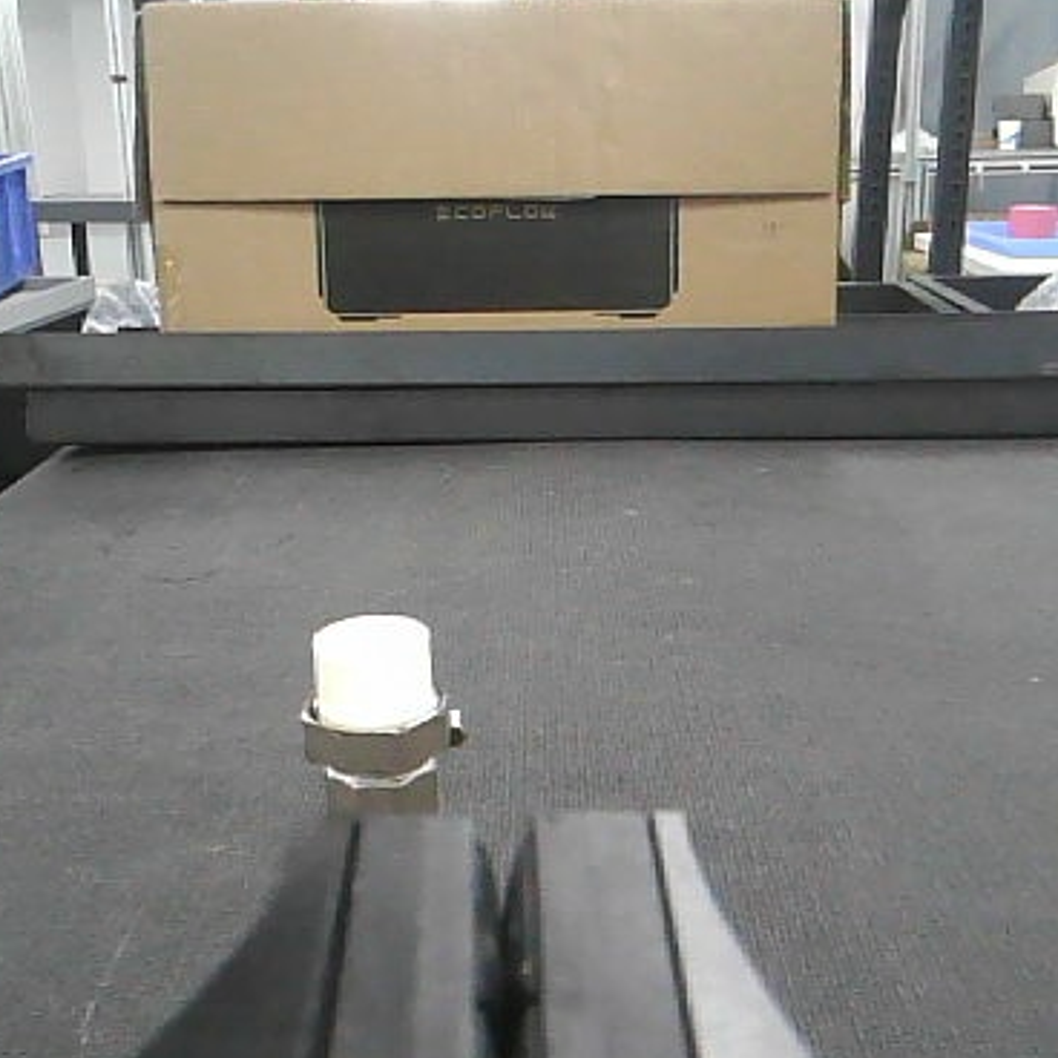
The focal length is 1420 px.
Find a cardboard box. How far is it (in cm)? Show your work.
Position in the image: (495, 156)
Opposite edges: (149, 168), (845, 157)
Size in the image = sqrt((845 - 149)^2 + (168 - 157)^2) = 696 px
Physical size ≈ 44.3 cm
Depth = focal length * physical size / size in the image = 1420 * 44.3 / 696 = 90.4 cm
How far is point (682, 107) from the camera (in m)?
0.886
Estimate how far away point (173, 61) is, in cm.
88.9
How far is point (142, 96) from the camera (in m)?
0.915
